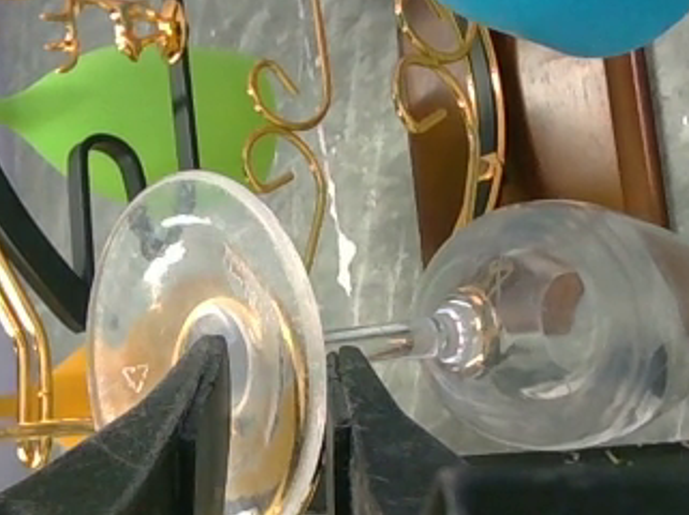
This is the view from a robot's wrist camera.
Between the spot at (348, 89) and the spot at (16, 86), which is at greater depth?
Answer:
The spot at (16, 86).
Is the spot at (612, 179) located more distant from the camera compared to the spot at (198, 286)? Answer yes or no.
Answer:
Yes.
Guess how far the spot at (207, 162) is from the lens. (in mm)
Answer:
About 370 mm.
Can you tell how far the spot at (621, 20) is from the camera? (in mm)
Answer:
About 239 mm.
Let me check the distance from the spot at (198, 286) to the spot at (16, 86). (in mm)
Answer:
About 849 mm.
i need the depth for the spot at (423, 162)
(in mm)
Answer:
About 465 mm.
